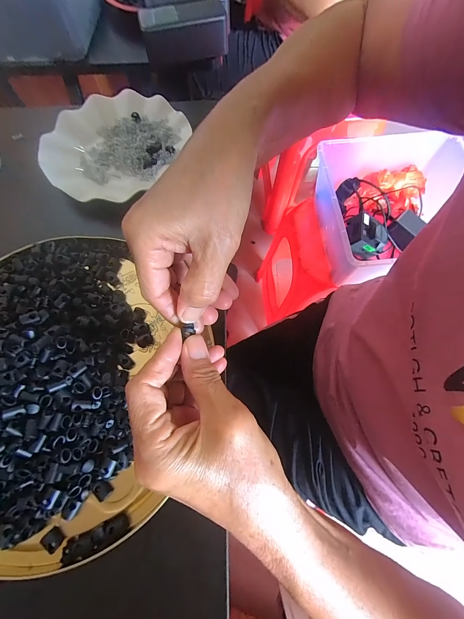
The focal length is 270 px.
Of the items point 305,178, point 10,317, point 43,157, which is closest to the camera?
point 10,317

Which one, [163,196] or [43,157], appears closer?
[163,196]

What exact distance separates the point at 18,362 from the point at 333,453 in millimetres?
356

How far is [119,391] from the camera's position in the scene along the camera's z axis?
24.9 cm

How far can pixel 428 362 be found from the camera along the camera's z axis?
0.192 m

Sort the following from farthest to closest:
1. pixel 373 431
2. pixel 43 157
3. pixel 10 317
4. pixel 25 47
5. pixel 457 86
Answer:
pixel 25 47 → pixel 43 157 → pixel 373 431 → pixel 10 317 → pixel 457 86

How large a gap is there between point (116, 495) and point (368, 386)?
26.2cm

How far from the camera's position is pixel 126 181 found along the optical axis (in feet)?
1.124

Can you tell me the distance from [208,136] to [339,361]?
28.0cm

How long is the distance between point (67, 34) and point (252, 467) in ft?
2.164

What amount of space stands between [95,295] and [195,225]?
0.575ft

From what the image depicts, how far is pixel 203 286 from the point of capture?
16.1cm

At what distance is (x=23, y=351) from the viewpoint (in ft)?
0.736

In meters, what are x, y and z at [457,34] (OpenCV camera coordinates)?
(0.149, -0.182, 0.176)

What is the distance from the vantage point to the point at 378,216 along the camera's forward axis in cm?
63.3

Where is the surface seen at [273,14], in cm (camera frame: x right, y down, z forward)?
(10.5, -73.6, 66.5)

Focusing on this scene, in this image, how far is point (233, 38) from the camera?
0.611 meters

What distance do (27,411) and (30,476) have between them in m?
0.053

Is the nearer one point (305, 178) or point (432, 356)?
point (432, 356)

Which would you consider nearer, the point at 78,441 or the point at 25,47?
the point at 78,441

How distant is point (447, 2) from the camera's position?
0.577ft

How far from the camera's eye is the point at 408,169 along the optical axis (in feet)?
1.932

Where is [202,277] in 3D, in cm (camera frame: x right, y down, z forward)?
(-1.8, -1.9, 16.0)
